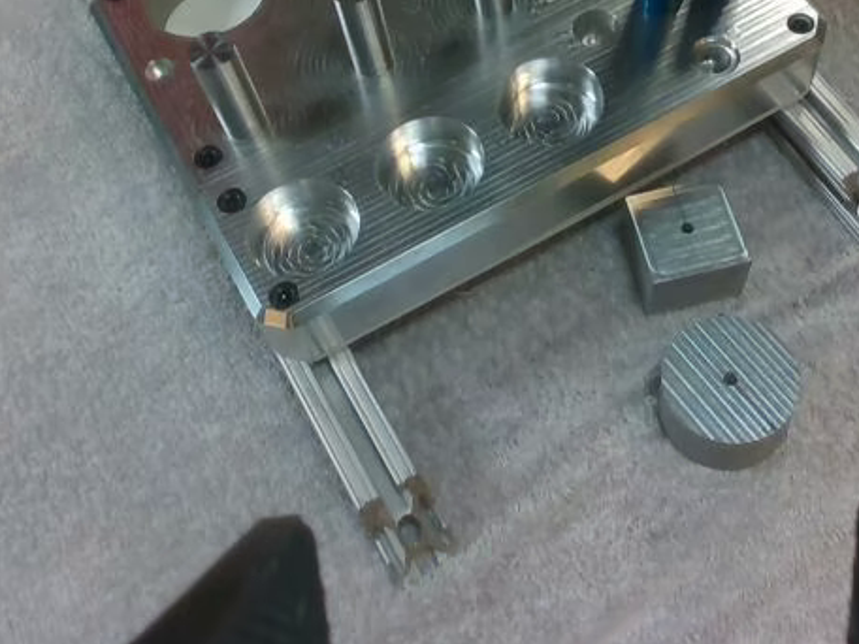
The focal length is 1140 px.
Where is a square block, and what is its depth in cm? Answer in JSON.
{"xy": [692, 258], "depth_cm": 43.2}
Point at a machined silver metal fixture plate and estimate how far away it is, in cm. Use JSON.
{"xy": [436, 96], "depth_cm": 43.9}
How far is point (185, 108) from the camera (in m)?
0.439
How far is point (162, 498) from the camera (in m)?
0.424
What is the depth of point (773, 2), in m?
0.455
